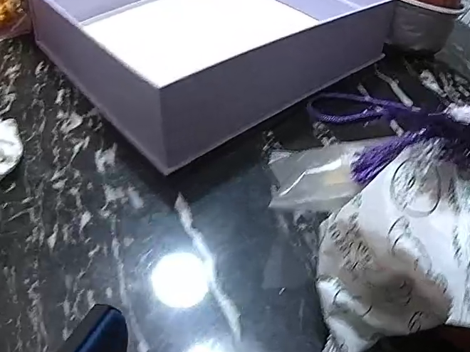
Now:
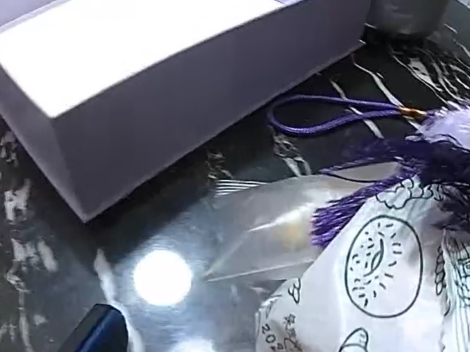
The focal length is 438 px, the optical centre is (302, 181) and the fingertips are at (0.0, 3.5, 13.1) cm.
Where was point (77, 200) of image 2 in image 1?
[160, 158]
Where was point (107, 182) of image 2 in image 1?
[186, 145]
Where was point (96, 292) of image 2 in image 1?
[176, 224]
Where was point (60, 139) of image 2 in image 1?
[162, 105]
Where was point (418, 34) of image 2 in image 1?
[428, 50]
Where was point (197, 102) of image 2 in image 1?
[257, 91]
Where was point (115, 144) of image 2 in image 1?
[197, 115]
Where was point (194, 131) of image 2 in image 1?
[252, 114]
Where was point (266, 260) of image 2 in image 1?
[312, 199]
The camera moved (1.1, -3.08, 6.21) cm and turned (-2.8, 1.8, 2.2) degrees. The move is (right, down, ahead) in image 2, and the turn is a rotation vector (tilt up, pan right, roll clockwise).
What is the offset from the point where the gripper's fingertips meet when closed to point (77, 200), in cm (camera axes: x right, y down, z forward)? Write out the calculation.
In image 1: (160, 158)
Lens distortion: too large to triangulate
Estimated depth ≈ 16.8 cm
Right of the camera ≈ -9.5 cm
Down from the camera ≈ 0.8 cm
From the fingertips = (right, down, depth) − fingertips = (-9.5, 0.8, 16.8) − (0.0, 3.5, 13.1) = (-9.5, -2.7, 3.7) cm
Between the fingers? no
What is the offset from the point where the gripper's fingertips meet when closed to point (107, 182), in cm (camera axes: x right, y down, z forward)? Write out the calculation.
In image 1: (186, 145)
Lens distortion: too large to triangulate
Estimated depth ≈ 17.6 cm
Right of the camera ≈ -8.4 cm
Down from the camera ≈ 0.0 cm
From the fingertips = (right, down, depth) − fingertips = (-8.4, 0.0, 17.6) − (0.0, 3.5, 13.1) = (-8.4, -3.5, 4.5) cm
Between the fingers? no
